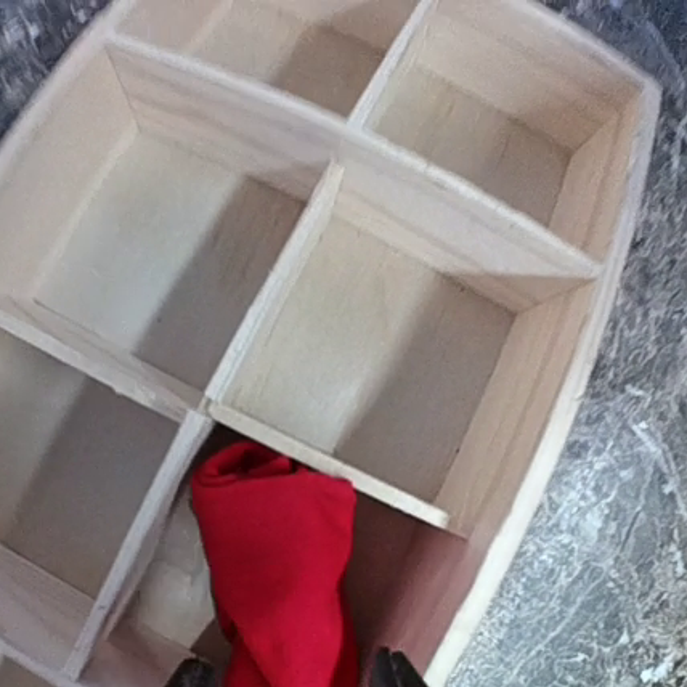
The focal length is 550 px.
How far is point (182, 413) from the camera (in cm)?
13.0
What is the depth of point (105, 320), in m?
0.169
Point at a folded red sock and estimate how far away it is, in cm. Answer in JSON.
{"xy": [276, 586], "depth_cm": 12.8}
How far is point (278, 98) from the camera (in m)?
0.124
